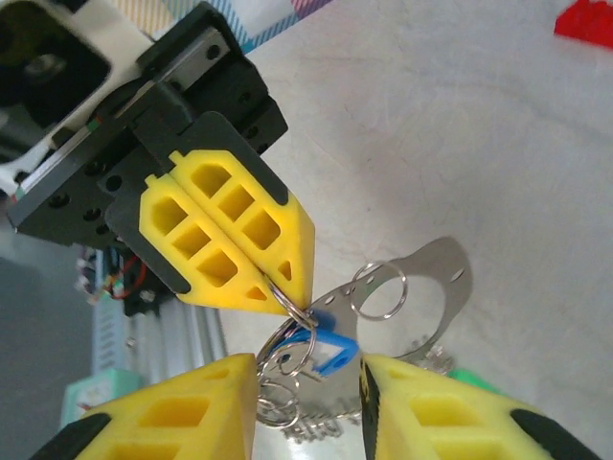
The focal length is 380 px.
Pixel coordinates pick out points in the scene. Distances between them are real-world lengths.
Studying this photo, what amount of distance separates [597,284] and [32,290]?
617 millimetres

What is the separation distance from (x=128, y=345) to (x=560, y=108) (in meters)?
0.472

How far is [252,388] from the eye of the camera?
0.279 ft

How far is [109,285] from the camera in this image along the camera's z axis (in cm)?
43.0

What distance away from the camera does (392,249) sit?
33.0 centimetres

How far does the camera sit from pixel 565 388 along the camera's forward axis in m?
0.236

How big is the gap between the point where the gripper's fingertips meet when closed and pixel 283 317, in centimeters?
24.8

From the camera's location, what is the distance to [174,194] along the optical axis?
0.121 meters

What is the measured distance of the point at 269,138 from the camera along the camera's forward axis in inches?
7.04

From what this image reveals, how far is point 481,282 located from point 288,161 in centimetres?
24.3

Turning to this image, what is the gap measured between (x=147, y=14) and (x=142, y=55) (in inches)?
20.82

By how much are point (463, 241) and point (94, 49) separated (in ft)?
0.934

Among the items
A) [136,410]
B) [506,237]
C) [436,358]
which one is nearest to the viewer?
[136,410]

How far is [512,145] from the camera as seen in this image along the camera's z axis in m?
0.334

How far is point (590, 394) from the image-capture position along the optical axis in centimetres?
23.0

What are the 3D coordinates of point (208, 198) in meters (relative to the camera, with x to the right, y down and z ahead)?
(-0.030, -0.010, 0.121)

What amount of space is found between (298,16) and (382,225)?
463mm

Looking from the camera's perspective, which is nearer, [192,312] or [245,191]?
[245,191]

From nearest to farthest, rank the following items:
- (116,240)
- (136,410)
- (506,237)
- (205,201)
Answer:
1. (136,410)
2. (205,201)
3. (116,240)
4. (506,237)

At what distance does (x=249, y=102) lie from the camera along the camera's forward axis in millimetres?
160

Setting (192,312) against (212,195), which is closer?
(212,195)

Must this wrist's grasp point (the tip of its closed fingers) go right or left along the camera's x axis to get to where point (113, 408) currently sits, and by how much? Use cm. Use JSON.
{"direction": "left", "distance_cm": 3.4}

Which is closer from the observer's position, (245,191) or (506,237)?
(245,191)

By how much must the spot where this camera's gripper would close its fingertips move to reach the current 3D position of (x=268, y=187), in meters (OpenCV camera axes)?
(-0.012, -0.049, 0.028)

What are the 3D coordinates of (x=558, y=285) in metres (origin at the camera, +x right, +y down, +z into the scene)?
(0.183, 0.038, 0.266)

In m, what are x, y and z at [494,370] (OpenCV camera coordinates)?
(0.132, 0.095, 0.255)

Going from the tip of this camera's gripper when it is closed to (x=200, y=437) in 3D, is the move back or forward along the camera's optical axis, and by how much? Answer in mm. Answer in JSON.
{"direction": "back", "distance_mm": 36}
